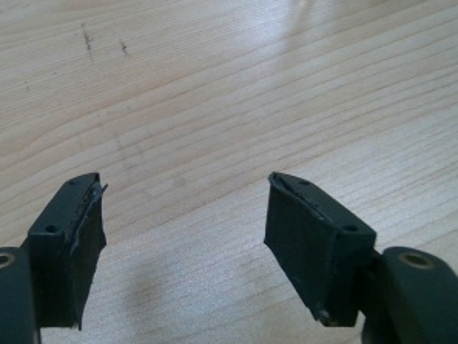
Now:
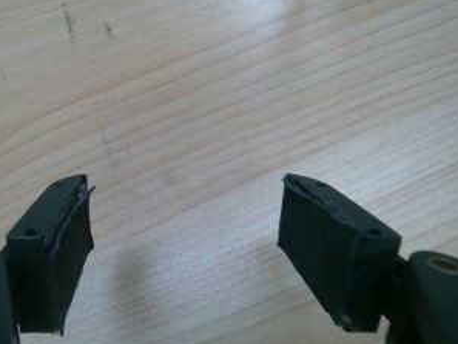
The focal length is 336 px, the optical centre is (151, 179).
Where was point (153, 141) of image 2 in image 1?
[164, 147]
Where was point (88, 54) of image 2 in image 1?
[105, 69]
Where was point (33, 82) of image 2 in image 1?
[54, 93]
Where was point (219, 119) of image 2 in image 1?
[225, 128]
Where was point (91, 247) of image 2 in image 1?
[104, 244]
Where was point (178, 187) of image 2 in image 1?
[187, 188]
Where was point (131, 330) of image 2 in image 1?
[143, 316]
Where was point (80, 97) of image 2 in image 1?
[98, 108]
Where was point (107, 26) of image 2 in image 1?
[122, 45]
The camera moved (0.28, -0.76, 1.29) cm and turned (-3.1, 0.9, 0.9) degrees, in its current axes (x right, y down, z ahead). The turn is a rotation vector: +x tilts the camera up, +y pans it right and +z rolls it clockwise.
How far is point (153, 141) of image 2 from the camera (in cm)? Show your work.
Same point in image 1: (164, 147)
Lens distortion: small
Without the rotation = (164, 147) rotated by (3.1, -0.9, -0.9) degrees = (158, 128)
Disparity in y = 128 - 141 = -13 px
Pixels from centre = 128 - 179 = -51 px
Depth = (focal length × move down - pixels from centre × move ahead) / disparity = (336 × (-0.76) - (-51) × 1.29) / (-13) = (-255.36 - (-65.79)) / (-13) = -189.57 / (-13) = 14.6 cm
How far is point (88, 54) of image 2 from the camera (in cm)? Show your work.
Same point in image 1: (105, 69)
Lens distortion: small
Without the rotation = (105, 69) rotated by (3.1, -0.9, -0.9) degrees = (97, 49)
Disparity in x = 97 - 88 = 9 px, too small to triangulate
Estimated depth ≈ 18.3 cm
